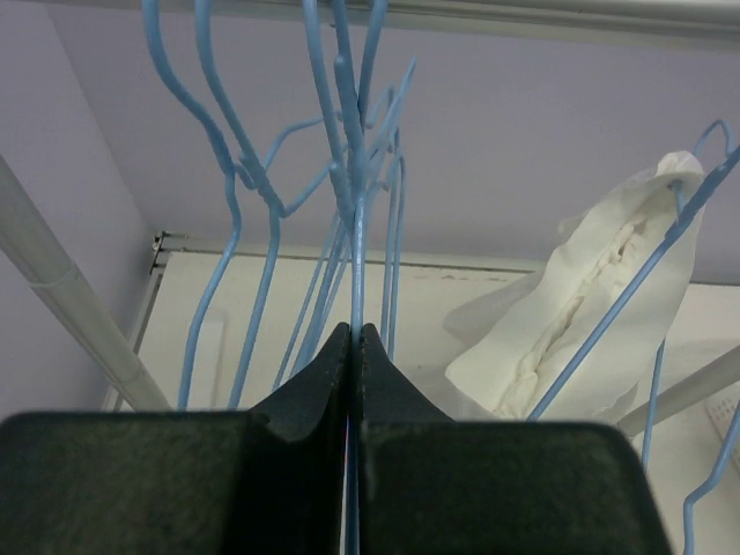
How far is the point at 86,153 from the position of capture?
514mm

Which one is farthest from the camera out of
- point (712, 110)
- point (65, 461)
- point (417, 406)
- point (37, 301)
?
point (712, 110)

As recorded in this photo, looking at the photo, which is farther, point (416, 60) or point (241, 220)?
point (241, 220)

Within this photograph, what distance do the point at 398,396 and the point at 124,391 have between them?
29.9 cm

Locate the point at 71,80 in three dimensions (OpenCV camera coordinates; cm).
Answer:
(-32.8, -21.5, 47.7)

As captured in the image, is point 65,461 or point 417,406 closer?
point 65,461

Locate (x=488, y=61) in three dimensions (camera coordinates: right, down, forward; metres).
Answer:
(0.114, -0.224, 0.458)

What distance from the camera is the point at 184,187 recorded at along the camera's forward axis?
62.3 cm

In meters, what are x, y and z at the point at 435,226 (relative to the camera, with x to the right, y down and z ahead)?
(0.086, -0.082, 0.670)

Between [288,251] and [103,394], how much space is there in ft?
1.026

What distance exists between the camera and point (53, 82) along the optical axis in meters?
0.449

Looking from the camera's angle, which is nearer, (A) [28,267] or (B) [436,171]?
(A) [28,267]

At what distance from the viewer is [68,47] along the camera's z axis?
45.7cm

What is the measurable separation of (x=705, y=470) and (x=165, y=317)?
0.729 metres

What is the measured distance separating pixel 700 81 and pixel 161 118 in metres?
0.605

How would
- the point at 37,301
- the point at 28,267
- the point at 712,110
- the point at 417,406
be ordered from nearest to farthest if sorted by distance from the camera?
the point at 417,406 → the point at 28,267 → the point at 37,301 → the point at 712,110

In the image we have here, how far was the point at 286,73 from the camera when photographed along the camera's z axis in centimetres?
47.4

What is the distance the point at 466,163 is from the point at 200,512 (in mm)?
579

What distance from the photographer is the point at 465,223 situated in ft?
2.181

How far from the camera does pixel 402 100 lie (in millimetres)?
483

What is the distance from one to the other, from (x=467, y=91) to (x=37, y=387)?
0.543 metres

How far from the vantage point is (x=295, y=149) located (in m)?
0.564

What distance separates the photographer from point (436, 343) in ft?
2.060
